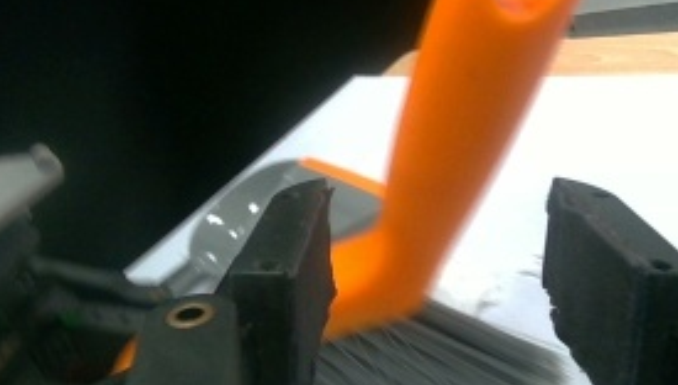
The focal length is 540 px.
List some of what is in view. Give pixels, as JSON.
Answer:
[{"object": "handle", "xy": [459, 119]}]

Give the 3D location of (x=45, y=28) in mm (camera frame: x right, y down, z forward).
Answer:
(-419, -236, 810)

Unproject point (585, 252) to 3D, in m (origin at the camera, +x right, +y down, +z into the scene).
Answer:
(0.039, 0.010, 0.082)

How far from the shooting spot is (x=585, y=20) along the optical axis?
1.792 metres

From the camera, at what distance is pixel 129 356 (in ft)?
0.649

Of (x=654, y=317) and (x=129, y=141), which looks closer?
(x=654, y=317)

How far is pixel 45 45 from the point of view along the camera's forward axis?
2.671 ft

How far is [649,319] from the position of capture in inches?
2.66

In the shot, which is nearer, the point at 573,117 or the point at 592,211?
the point at 592,211

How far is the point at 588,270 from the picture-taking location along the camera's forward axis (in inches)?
3.18

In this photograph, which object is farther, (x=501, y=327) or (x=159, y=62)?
(x=159, y=62)

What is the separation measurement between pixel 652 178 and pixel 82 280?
295mm

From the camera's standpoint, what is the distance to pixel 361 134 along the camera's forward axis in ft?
1.762

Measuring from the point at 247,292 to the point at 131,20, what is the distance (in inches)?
35.40

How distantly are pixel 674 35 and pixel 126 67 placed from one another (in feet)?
2.510

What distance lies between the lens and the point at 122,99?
88.3 cm

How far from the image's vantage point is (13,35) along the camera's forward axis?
0.792m

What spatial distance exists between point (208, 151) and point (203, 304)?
92.5 cm
